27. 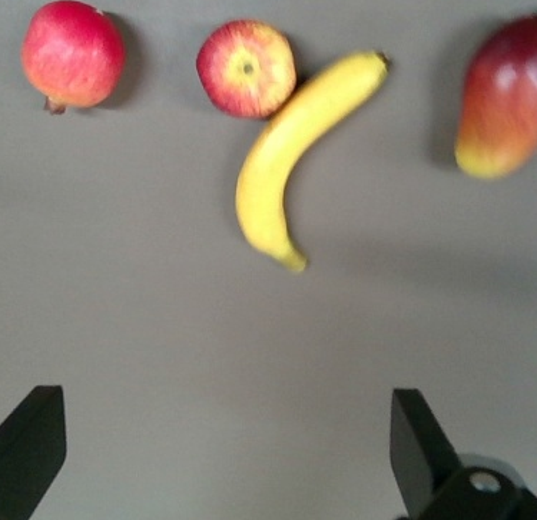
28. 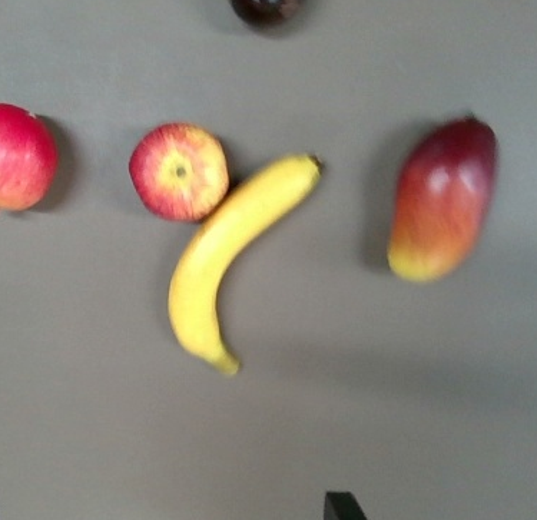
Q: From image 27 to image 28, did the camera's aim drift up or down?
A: up
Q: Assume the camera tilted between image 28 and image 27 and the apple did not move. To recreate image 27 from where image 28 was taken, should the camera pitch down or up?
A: down
